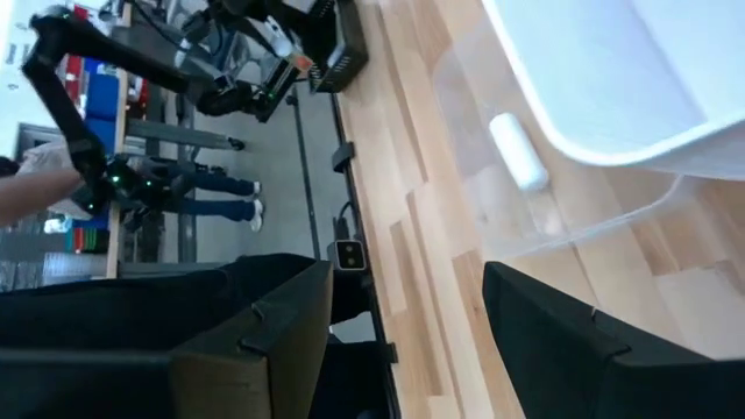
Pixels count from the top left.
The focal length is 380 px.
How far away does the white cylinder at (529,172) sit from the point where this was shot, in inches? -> about 12.9 in
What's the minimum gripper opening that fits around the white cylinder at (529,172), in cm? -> about 2.7 cm
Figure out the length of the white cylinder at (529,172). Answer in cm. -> about 8.0 cm
